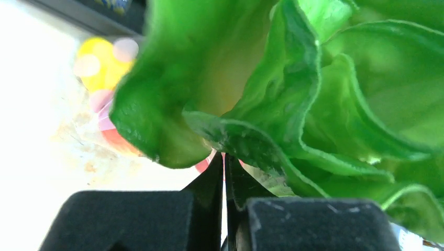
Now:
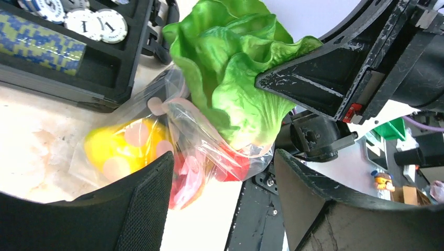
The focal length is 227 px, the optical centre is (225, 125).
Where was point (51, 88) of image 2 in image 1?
[101, 23]
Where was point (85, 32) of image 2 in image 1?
out of view
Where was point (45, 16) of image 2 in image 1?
out of view
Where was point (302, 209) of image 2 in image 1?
on the gripper
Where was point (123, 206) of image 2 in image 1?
on the gripper
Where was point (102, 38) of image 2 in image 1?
out of view
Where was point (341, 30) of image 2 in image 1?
moved
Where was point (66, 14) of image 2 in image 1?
out of view
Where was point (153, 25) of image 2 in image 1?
out of view
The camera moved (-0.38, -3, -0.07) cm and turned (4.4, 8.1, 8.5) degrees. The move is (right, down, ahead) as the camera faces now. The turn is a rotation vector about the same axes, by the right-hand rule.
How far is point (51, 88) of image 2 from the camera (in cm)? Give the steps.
Match in image 1: (101, 23)
Lens distortion: small
With the camera's turn undone = (101, 23) rotated by (-4.4, -8.1, -8.5) degrees = (46, 57)
Parallax in y = 57 - 88 = -31 px
Pixels from centre = 57 - 125 = -68 px
Depth = (focal length * move down - pixels from centre * move ahead) / parallax = (227 * (-3) - (-68) * (-0.07)) / (-31) = (-681 - 4.76) / (-31) = -685.76 / (-31) = 22.1 cm
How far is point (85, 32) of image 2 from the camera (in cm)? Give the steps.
Match in image 1: out of view, so can't triangulate
Depth: about 26.3 cm
